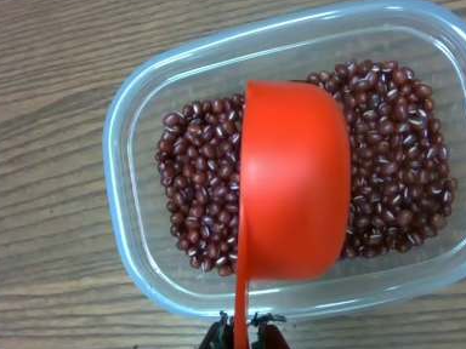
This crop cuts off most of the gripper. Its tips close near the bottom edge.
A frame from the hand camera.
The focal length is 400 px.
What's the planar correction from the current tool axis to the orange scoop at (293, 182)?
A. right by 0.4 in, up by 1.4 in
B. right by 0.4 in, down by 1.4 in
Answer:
A. right by 0.4 in, up by 1.4 in
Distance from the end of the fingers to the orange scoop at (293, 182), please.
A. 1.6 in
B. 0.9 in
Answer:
A. 1.6 in
